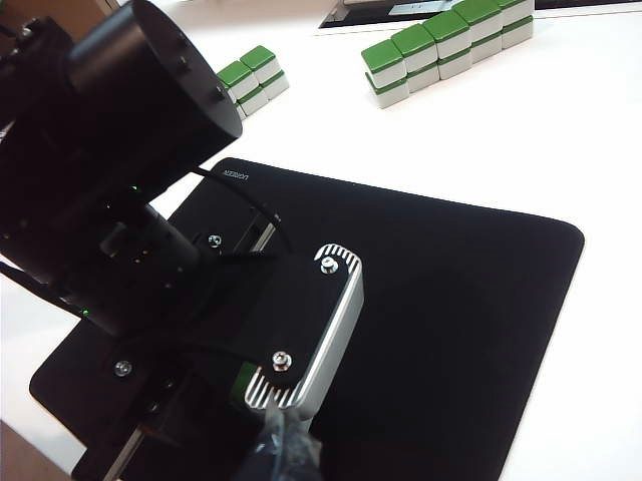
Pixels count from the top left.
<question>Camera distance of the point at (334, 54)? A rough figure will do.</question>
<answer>57cm or so.</answer>
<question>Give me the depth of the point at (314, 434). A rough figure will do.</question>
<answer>Roughly 28cm.</answer>
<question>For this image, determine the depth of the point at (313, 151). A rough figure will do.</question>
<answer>I'd estimate 46cm.</answer>
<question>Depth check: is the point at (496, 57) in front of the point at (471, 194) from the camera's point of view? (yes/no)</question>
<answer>No</answer>
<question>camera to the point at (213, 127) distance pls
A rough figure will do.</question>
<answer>The point at (213, 127) sits about 17cm away.</answer>
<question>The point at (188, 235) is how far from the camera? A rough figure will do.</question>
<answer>About 44cm.</answer>
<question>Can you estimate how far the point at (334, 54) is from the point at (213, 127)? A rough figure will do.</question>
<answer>Best guess: 44cm.</answer>
